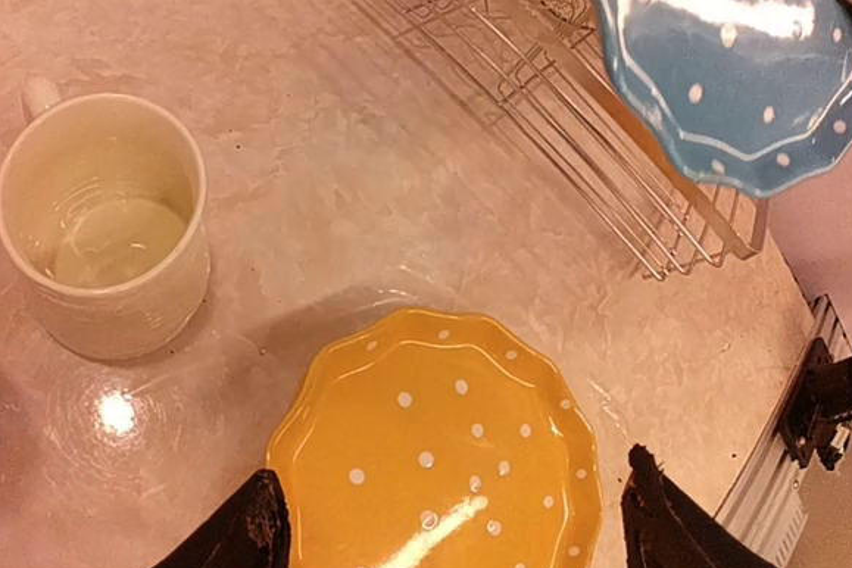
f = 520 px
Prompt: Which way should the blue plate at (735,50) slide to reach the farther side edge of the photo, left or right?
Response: left

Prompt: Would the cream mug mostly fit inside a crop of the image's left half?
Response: yes

